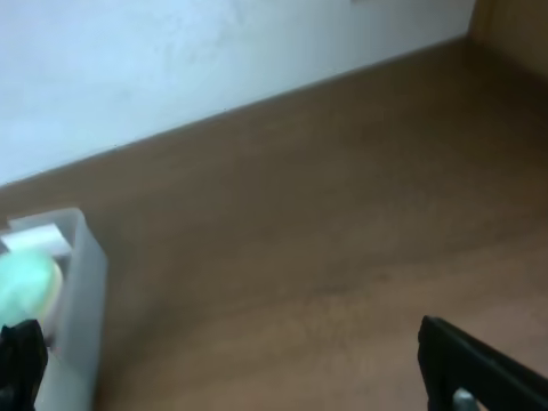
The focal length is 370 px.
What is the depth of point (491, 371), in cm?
6.9
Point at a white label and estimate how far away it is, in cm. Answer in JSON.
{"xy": [41, 238], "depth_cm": 49.4}
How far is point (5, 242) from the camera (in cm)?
49.3
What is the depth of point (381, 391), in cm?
34.8
